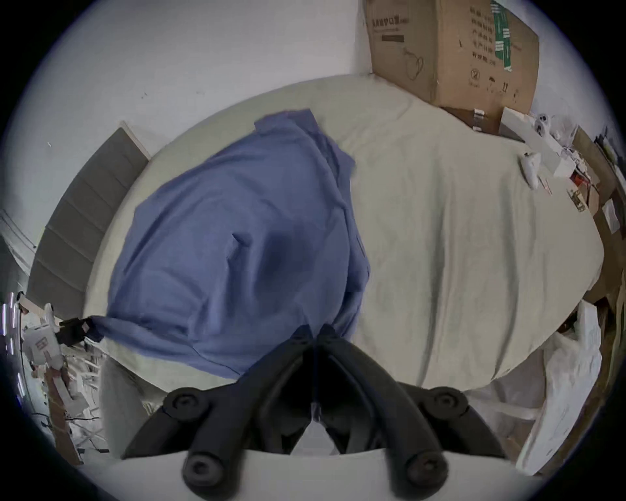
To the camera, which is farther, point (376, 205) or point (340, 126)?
point (340, 126)

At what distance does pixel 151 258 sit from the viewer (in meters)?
0.243

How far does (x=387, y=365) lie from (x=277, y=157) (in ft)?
1.040

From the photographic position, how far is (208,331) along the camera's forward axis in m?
0.171

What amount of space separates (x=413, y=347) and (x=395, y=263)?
8.9 cm

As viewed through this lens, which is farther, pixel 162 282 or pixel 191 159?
pixel 191 159

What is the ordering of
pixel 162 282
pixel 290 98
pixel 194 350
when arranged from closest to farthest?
pixel 194 350 → pixel 162 282 → pixel 290 98

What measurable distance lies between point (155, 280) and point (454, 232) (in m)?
0.424

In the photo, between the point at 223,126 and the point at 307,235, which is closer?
the point at 307,235

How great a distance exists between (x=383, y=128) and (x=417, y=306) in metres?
0.346

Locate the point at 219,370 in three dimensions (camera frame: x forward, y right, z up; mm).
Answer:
(157, -101, -129)

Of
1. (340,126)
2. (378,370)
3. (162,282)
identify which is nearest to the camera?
(378,370)

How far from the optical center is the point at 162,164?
1.924ft

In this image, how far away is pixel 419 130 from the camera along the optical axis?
11.46 inches

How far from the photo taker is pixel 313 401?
3.21 inches

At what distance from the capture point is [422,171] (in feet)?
0.777

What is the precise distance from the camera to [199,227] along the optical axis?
0.830ft

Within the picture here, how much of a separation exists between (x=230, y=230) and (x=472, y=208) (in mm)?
339

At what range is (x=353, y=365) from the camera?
0.064 meters

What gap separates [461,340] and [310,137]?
0.349 m

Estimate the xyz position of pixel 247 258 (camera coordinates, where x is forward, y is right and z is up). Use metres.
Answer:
(0.205, -0.075, -0.009)

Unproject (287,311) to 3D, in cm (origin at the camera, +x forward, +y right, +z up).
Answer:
(16.7, -2.4, -5.7)

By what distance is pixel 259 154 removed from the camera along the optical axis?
0.287 meters
